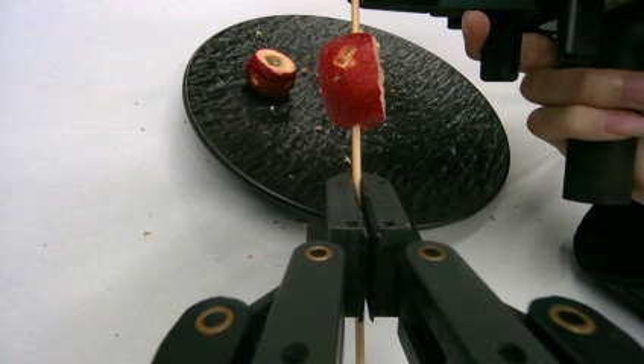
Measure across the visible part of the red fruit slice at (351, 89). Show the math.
Physical size ≈ 2.3 cm
Edge pixels: (348, 33), (354, 124)
Apparent size = √((354 - 348)² + (124 - 33)²) = 91 px
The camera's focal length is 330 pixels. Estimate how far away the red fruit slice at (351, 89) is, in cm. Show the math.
Distance from the camera = focal length × physical size / apparent size = 330 × 2.3 / 91 = 8.3 cm
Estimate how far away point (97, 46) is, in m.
0.226
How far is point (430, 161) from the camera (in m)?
0.202
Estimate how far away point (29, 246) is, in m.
0.133
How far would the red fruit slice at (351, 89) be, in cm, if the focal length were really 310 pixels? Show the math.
Distance from the camera = focal length × physical size / apparent size = 310 × 2.3 / 91 = 7.8 cm
